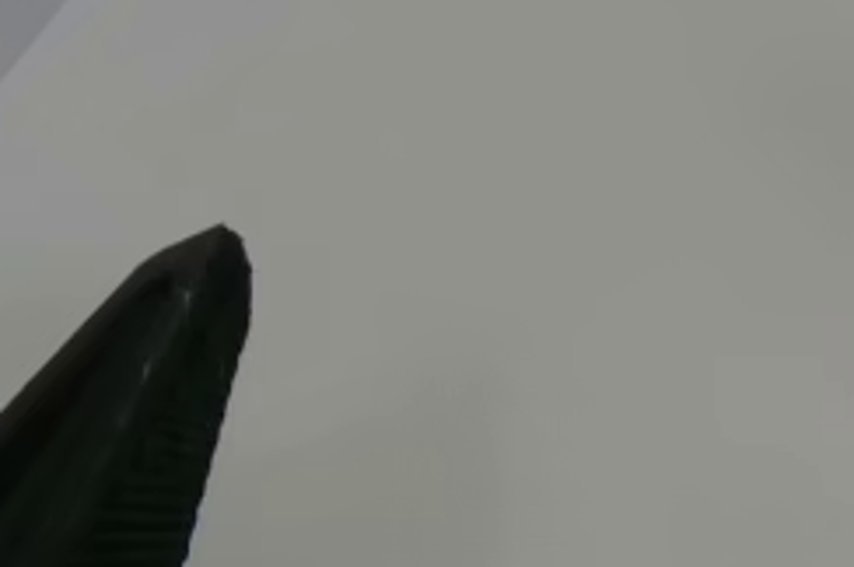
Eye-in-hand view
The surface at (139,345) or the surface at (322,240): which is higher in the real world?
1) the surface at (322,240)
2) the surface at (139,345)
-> 2)
